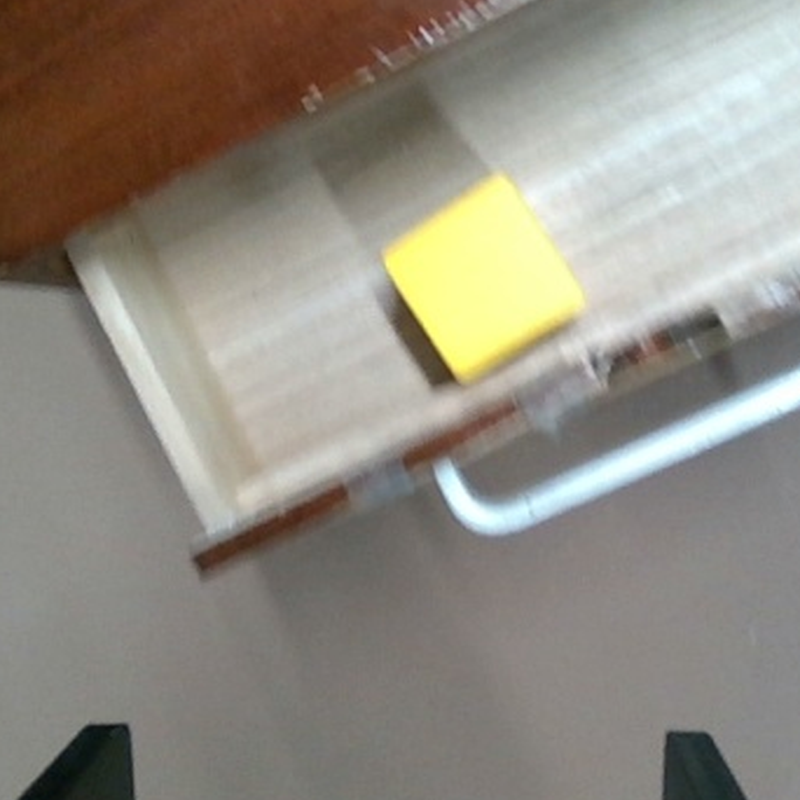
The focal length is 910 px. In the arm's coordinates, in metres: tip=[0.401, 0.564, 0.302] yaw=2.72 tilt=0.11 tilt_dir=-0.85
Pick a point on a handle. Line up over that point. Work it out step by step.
Handle: at (693, 447)
Where the gripper would land: (489, 523)
Gap right in the image ~ 0.098 m
Gap up in the image ~ 0.025 m
Image right, in the arm's axes = (cos(yaw), sin(yaw)) = (cos(2.72), sin(2.72)) = (-0.912, 0.409)
Image up, in the arm's axes = (-sin(yaw), cos(yaw)) = (-0.409, -0.912)
Move = gap right * image right + gap up * image up = 0.098 * (-0.912, 0.409) + 0.025 * (-0.409, -0.912) = (-0.100, 0.017) m
New position = tip + move = (0.401, 0.564) + (-0.100, 0.017) = (0.301, 0.581) m
Length of the move = sqrt((-0.100)**2 + 0.017**2) = 0.101 m
Lined up before moving (within 0.02 m)? 0.101 >= 0.02, so no
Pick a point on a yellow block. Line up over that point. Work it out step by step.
Yellow block: at (485, 274)
Where the gripper would land: (489, 523)
Gap right in the image ~ 0.006 m
Gap up in the image ~ 0.098 m
Image right, in the arm's axes = (cos(yaw), sin(yaw)) = (cos(2.72), sin(2.72)) = (-0.912, 0.409)
Image up, in the arm's axes = (-sin(yaw), cos(yaw)) = (-0.409, -0.912)
Move = gap right * image right + gap up * image up = 0.006 * (-0.912, 0.409) + 0.098 * (-0.409, -0.912) = (-0.046, -0.087) m
New position = tip + move = (0.401, 0.564) + (-0.046, -0.087) = (0.355, 0.477) m
Length of the move = sqrt((-0.046)**2 + (-0.087)**2) = 0.098 m
Lined up before moving (within 0.02 m)? 0.098 >= 0.02, so no
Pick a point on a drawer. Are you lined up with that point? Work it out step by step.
Drawer: at (740, 118)
Where the gripper would land: (489, 523)
Gap right in the image ~ 0.095 m
Gap up in the image ~ 0.157 m
Image right, in the arm's axes = (cos(yaw), sin(yaw)) = (cos(2.72), sin(2.72)) = (-0.912, 0.409)
Image up, in the arm's axes = (-sin(yaw), cos(yaw)) = (-0.409, -0.912)
Move = gap right * image right + gap up * image up = 0.095 * (-0.912, 0.409) + 0.157 * (-0.409, -0.912) = (-0.151, -0.104) m
New position = tip + move = (0.401, 0.564) + (-0.151, -0.104) = (0.250, 0.460) m
Length of the move = sqrt((-0.151)**2 + (-0.104)**2) = 0.183 m
Lined up (within 0.02 m)? 0.183 >= 0.02, so no
